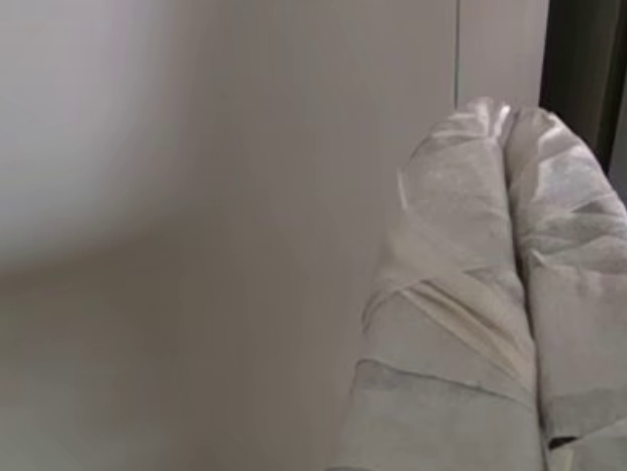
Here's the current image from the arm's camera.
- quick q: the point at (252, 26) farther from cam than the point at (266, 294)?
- No
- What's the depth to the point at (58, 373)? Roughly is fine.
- 607 millimetres
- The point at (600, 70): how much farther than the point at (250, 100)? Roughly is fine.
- 106 millimetres
